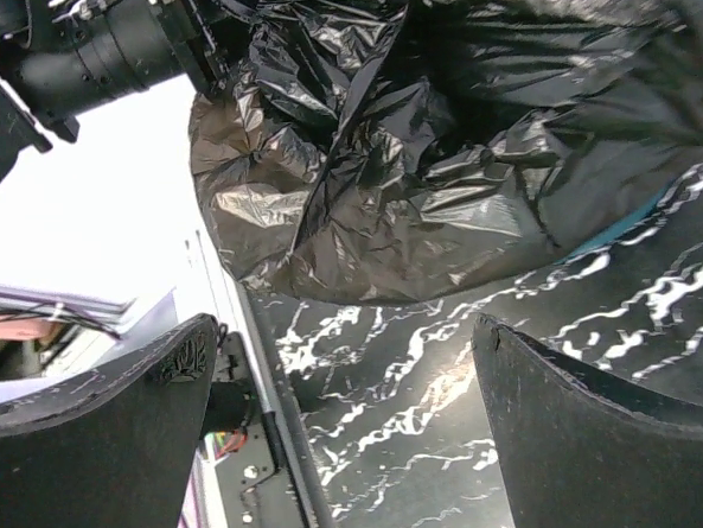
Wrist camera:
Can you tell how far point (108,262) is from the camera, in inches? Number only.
30.0

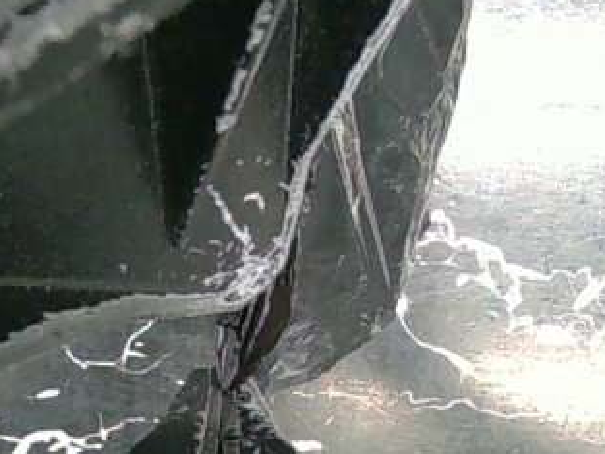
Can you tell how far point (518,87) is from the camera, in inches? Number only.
11.5

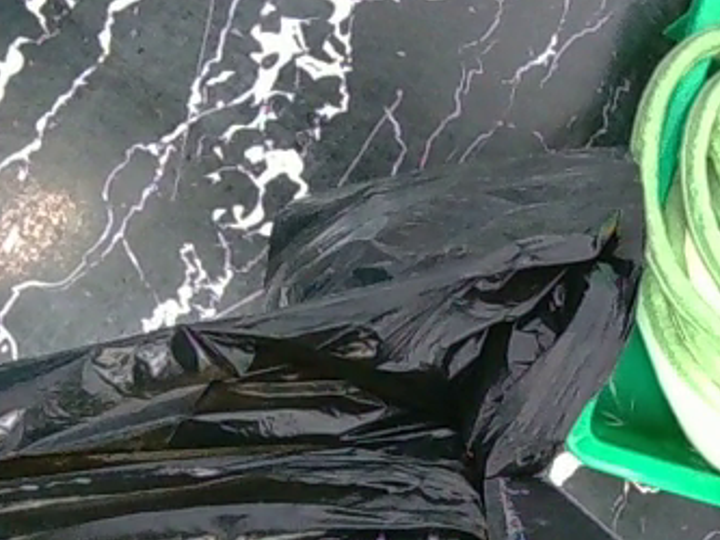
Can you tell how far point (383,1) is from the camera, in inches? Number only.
15.4

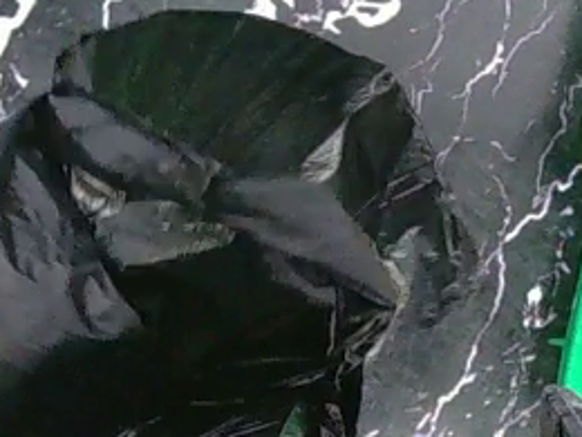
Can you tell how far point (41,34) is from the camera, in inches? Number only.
16.2

